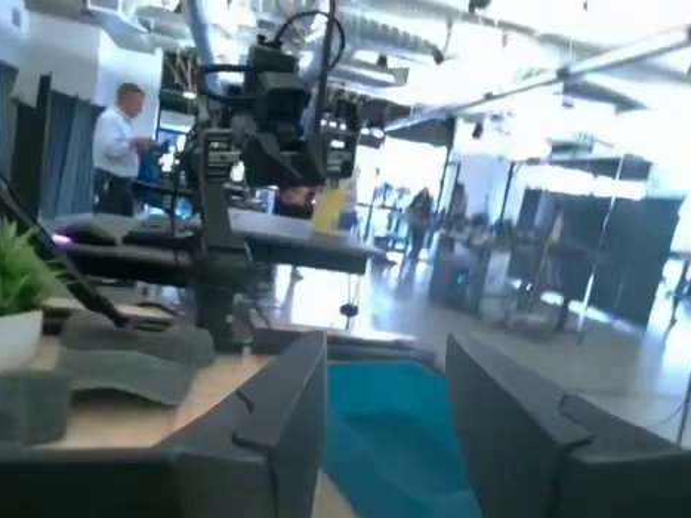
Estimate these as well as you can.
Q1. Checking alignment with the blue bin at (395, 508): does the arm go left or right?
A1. right

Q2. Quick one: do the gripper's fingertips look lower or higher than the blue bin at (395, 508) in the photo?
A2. higher

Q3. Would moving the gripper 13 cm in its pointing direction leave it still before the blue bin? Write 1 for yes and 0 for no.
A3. 1

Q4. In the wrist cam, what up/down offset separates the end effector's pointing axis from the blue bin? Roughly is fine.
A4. down: 24 cm

